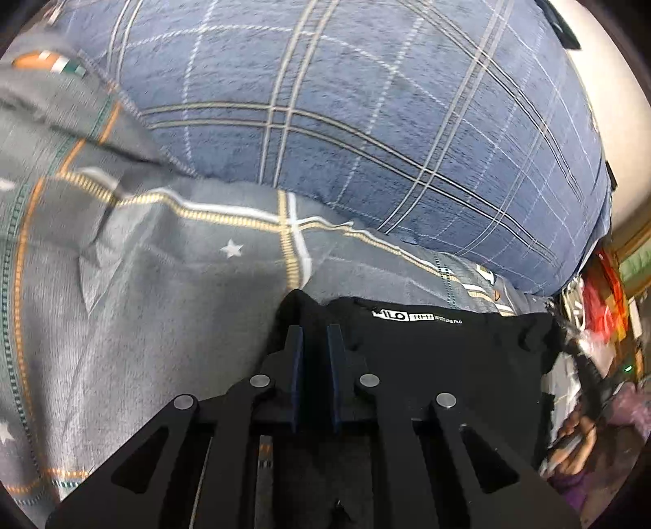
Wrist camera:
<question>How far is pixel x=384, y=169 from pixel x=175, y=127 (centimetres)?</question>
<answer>Somewhere around 19.8 cm.</answer>
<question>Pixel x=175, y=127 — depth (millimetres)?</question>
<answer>167 mm.</answer>
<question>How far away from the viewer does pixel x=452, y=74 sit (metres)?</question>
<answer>Its depth is about 0.157 m.</answer>
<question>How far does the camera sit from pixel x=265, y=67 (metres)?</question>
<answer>0.145 m, roughly.</answer>
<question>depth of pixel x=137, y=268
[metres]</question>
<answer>0.130 m or so.</answer>
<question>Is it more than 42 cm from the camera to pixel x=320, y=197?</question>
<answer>No.</answer>
